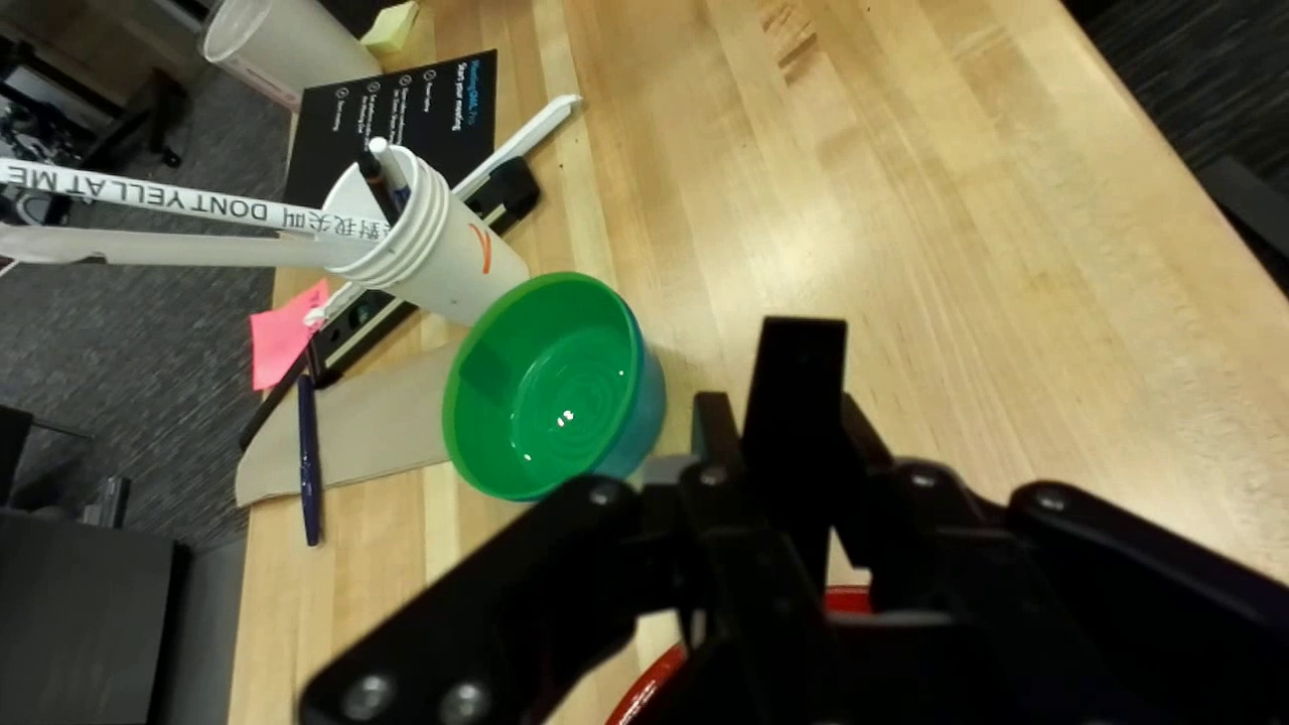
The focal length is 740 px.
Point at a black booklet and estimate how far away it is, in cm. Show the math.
Position in the image: (427, 107)
Edge pixels: (291, 155), (494, 113)
Size in the image = sqrt((494 - 291)**2 + (155 - 113)**2) = 207 px
Actual size ~ 17.0 cm
Distance = focal length * actual size / size in the image = 740 * 17.0 / 207 = 60.8 cm
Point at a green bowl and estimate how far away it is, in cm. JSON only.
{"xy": [557, 389], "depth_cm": 41.5}
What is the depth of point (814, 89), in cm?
41.5
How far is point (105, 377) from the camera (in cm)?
280.5
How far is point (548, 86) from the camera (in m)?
0.543
